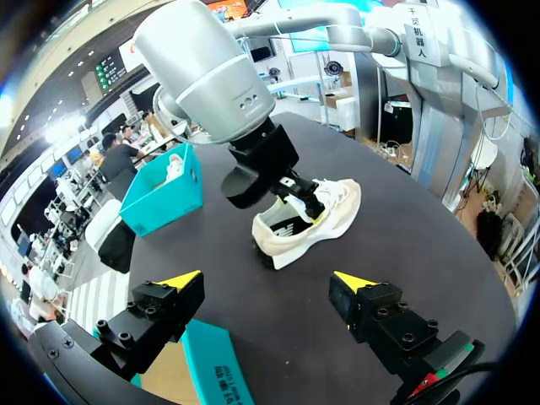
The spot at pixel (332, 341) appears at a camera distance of 23 cm.
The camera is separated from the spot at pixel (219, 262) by 41 cm.
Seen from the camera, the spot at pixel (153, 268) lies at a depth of 44 cm.
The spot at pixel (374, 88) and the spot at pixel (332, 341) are 229 cm apart.
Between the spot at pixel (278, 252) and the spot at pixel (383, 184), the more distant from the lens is the spot at pixel (383, 184).
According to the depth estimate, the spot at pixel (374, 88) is 144 cm from the camera.
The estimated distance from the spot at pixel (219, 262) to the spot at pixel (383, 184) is 50 cm.
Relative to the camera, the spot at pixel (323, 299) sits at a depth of 29 cm.
